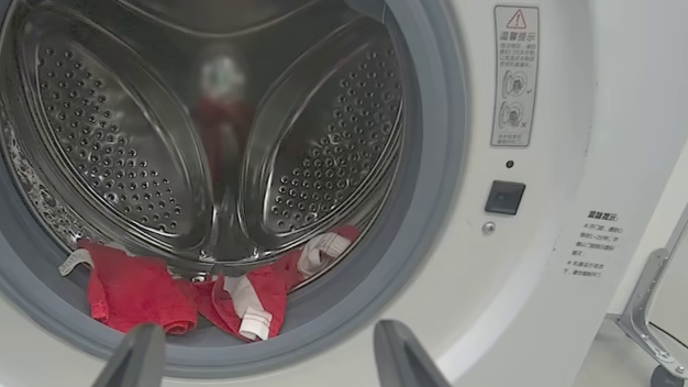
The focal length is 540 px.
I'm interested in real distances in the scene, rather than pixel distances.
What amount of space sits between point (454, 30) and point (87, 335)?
0.297 meters

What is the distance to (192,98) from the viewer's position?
622mm

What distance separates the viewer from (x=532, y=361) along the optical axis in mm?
383

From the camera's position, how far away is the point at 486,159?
34.7cm

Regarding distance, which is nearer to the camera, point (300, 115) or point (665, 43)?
point (665, 43)

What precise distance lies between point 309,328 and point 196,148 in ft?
1.117

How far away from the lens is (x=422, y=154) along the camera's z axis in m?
0.336

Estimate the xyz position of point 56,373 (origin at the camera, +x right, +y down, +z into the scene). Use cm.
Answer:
(-20.4, 12.7, 34.5)

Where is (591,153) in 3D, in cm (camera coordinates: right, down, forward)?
(13.9, -2.1, 33.6)

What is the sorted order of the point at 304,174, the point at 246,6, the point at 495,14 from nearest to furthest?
the point at 495,14, the point at 246,6, the point at 304,174

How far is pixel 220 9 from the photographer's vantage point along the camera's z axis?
0.594 m

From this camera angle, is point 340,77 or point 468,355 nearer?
point 468,355

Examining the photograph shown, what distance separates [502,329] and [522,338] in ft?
0.053

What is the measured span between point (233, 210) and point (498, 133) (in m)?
0.391

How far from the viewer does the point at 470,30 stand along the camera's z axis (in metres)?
0.319

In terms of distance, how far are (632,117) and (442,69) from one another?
110 mm

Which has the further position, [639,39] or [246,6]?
[246,6]

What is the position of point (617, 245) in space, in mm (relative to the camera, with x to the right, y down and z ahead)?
(168, 35, 362)

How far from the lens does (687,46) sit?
1.066 feet

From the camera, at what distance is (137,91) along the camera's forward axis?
23.47 inches

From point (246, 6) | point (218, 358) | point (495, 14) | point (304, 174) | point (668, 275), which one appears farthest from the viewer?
point (668, 275)

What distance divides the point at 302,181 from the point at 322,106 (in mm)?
93

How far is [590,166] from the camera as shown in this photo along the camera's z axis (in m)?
0.339
